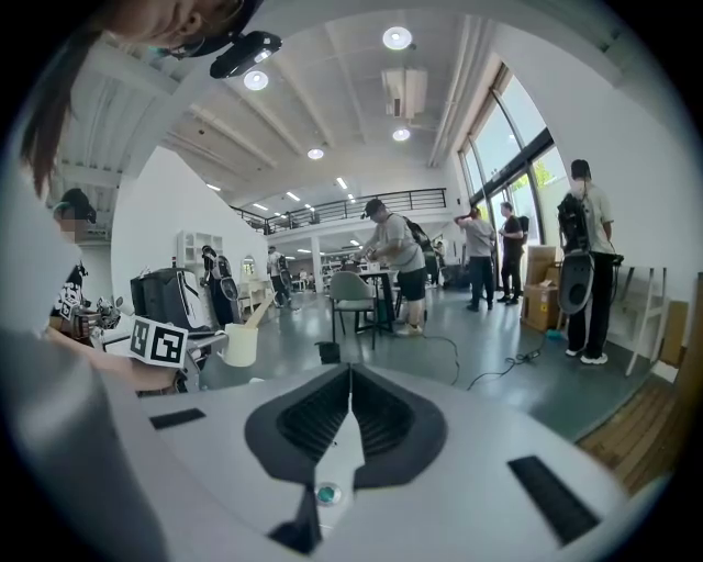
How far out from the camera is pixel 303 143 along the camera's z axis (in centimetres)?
557.5

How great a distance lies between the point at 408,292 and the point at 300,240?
19.841 feet

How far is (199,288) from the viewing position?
7.803 feet

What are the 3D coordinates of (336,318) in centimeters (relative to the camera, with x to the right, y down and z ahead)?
(-30.8, 60.9, 285.1)

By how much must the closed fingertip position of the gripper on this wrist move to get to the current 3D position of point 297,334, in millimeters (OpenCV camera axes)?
(-801, 658, 2126)

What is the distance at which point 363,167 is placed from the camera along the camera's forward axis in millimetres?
6070

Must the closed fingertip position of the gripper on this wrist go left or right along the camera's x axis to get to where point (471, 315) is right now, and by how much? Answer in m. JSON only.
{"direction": "right", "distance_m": 1.781}

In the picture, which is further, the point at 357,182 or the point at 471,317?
the point at 357,182

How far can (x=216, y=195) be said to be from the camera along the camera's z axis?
301.3 centimetres

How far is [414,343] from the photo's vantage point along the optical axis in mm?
1659

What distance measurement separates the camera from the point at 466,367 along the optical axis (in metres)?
1.087

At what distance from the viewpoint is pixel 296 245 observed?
6924 mm

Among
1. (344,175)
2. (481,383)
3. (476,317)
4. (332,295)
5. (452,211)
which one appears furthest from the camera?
(344,175)

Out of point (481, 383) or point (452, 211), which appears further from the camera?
point (452, 211)

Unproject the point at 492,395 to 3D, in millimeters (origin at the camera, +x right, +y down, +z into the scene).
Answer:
(843, 683, 725)

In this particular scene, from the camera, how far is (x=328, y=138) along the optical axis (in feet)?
17.226

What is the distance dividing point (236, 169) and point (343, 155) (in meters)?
4.716

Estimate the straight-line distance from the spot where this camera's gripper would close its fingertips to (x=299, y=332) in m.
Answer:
2.421

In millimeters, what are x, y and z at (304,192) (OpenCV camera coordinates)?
(-2469, -4557, 7517)

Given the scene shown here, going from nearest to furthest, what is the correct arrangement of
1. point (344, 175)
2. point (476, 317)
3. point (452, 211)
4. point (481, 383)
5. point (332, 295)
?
point (481, 383)
point (332, 295)
point (476, 317)
point (452, 211)
point (344, 175)

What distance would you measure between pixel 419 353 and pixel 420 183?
6659 mm

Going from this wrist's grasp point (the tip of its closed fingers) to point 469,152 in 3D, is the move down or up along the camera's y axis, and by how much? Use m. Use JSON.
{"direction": "up", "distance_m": 4.111}

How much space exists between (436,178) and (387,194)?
84.66 inches

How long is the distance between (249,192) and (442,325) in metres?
9.548

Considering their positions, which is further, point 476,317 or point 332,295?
point 476,317

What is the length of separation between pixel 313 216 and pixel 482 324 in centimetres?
694.6

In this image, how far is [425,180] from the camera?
5.707m
